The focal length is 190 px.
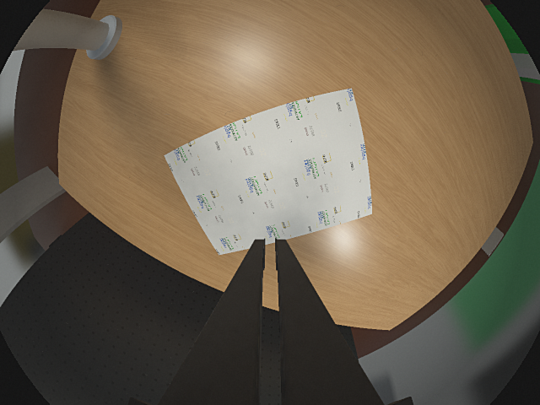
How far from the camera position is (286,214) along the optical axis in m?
0.299

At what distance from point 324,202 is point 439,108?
0.915 ft

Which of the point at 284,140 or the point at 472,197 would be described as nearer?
the point at 284,140

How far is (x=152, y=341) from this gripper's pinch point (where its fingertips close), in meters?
0.529

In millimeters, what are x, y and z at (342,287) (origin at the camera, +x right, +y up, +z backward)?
(171, -202, -388)

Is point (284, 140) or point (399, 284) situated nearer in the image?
point (284, 140)

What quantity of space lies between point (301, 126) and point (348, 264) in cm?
28.6

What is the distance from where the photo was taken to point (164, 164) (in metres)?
0.263

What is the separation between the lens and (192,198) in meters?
0.290

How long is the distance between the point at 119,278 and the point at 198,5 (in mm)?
703

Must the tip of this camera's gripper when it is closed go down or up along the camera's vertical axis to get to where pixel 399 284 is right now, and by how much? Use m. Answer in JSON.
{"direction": "down", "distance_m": 0.202}

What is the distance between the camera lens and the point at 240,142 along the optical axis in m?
0.248

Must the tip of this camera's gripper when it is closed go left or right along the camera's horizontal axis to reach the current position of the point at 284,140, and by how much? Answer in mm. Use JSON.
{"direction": "right", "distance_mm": 20}

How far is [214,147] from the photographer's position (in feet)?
0.824

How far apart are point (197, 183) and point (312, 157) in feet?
0.593

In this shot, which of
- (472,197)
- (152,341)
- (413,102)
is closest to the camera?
(413,102)

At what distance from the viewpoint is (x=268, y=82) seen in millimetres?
209

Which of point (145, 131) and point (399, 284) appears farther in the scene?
point (399, 284)

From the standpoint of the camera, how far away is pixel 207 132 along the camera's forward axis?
0.242m

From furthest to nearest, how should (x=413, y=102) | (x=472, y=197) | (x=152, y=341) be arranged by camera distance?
(x=152, y=341) → (x=472, y=197) → (x=413, y=102)

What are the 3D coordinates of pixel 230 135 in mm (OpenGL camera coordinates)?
(-55, 93, -243)

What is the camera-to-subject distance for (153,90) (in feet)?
0.681

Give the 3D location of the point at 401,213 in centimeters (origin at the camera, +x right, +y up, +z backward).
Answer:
(25.0, -2.0, -29.3)

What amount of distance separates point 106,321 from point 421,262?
87.1 centimetres

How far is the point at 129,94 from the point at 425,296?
0.987 m

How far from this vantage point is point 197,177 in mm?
273

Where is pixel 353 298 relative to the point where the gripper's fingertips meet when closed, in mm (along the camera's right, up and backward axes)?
(220, -225, -284)
